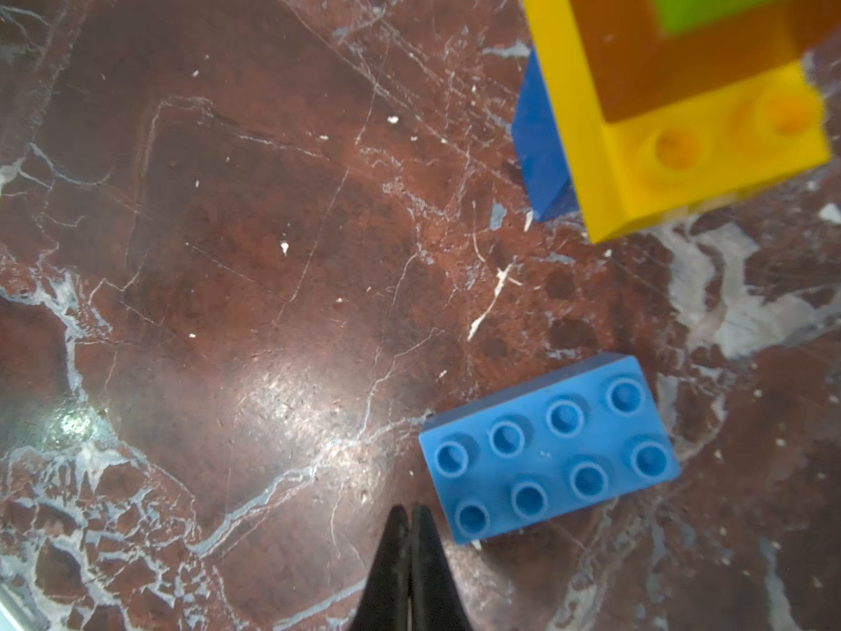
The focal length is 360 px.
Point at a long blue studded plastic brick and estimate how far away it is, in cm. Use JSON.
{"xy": [560, 443], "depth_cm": 9.8}
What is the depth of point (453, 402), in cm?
12.2
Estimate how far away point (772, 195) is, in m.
0.11
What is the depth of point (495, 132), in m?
0.12
